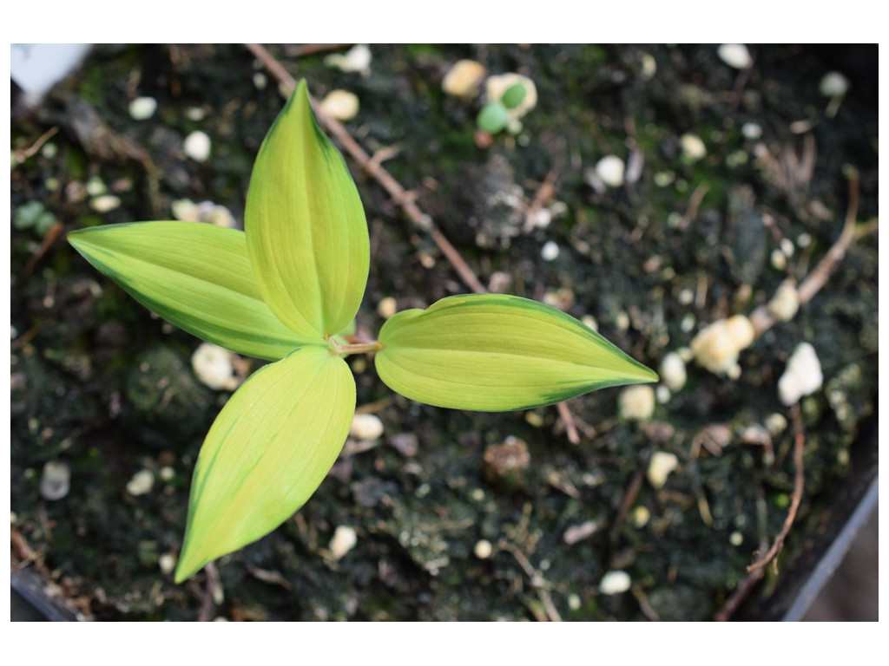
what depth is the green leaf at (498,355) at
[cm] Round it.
10 cm

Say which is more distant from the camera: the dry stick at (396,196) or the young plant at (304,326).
the dry stick

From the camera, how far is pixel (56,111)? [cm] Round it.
14 cm

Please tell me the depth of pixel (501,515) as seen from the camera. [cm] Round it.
14 cm

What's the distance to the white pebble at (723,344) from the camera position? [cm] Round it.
14 cm

